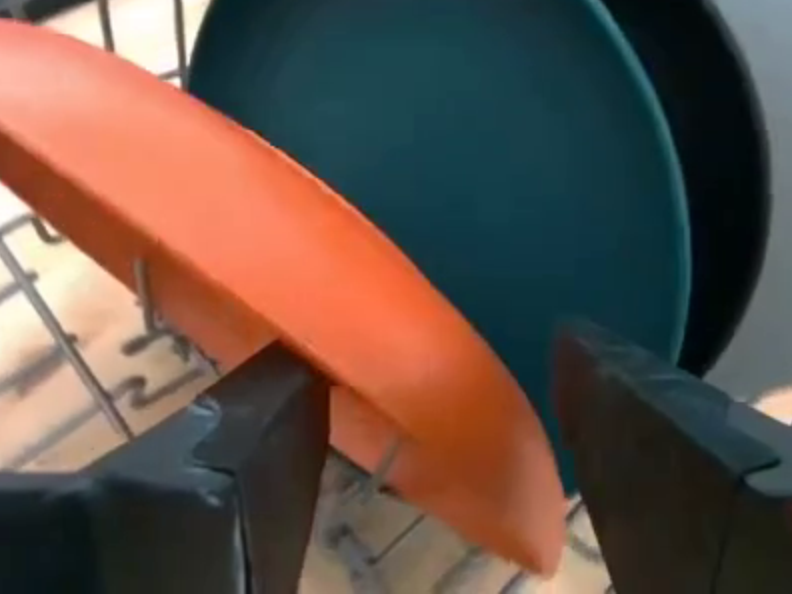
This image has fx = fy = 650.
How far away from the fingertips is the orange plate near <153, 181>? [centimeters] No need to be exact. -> About 5 cm
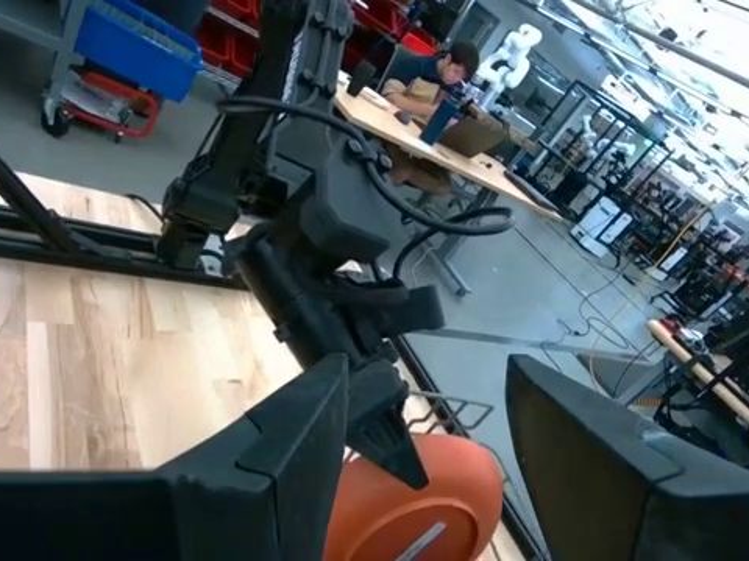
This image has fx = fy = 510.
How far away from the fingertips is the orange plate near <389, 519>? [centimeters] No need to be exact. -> About 30 cm
